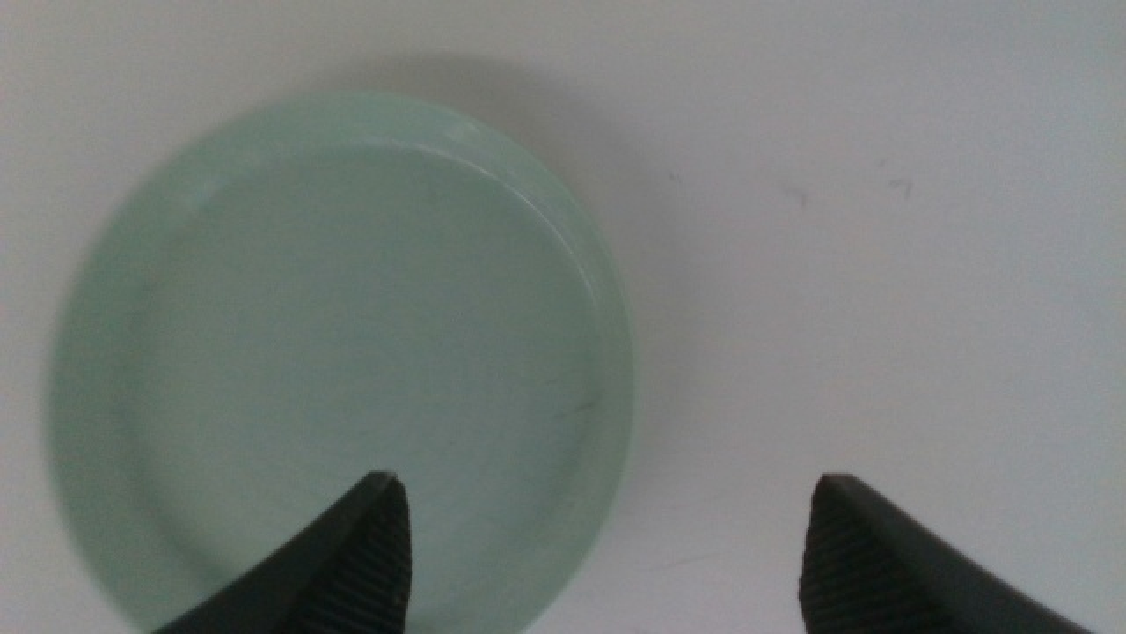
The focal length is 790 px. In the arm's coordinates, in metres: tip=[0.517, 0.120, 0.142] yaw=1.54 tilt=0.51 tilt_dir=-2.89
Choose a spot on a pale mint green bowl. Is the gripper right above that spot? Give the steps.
Pale mint green bowl: pixel (335, 353)
Spot straight below the gripper: (648, 476)
Offset right in the image ≈ -0.099 m
Offset up in the image ≈ 0.037 m
Image right, in the arm's axes = (cos(yaw), sin(yaw)) = (cos(1.54), sin(1.54)) = (0.031, 1.000)
Image up, in the arm's axes = (-sin(yaw), cos(yaw)) = (-1.000, 0.031)
Move = offset right * image right + offset up * image up = -0.099 * (0.031, 1.000) + 0.037 * (-1.000, 0.031) = (-0.040, -0.098) m
New position = tip + move = (0.517, 0.120) + (-0.040, -0.098) = (0.477, 0.022) m
Length of the move = sqrt((-0.040)^2 + (-0.098)^2) = 0.106 m
Lined up (within 0.02 m)? 0.106 >= 0.02, so no
